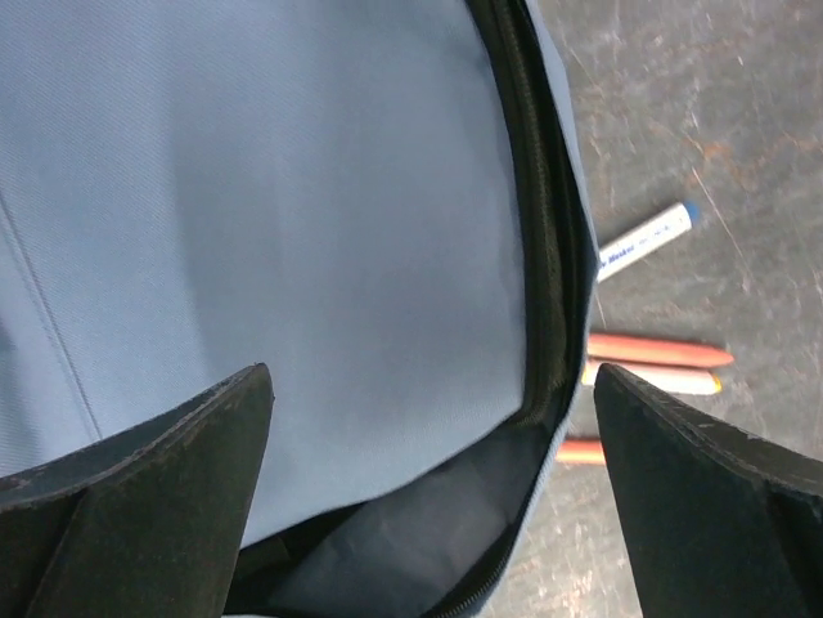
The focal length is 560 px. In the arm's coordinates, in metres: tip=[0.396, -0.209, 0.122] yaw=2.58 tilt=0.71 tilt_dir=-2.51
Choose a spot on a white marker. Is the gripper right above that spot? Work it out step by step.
White marker: pixel (675, 219)
Spot straight below the gripper: (362, 299)
Gap right in the image ~ 0.155 m
Gap up in the image ~ 0.033 m
Image right, in the arm's axes = (cos(yaw), sin(yaw)) = (cos(2.58), sin(2.58)) = (-0.846, 0.533)
Image up, in the arm's axes = (-sin(yaw), cos(yaw)) = (-0.533, -0.846)
Move = gap right * image right + gap up * image up = 0.155 * (-0.846, 0.533) + 0.033 * (-0.533, -0.846) = (-0.149, 0.055) m
Target = tip + move = (0.396, -0.209) + (-0.149, 0.055) = (0.247, -0.154) m
Length of the move = sqrt((-0.149)**2 + 0.055**2) = 0.159 m
Lined up (within 0.02 m)? 0.159 >= 0.02, so no
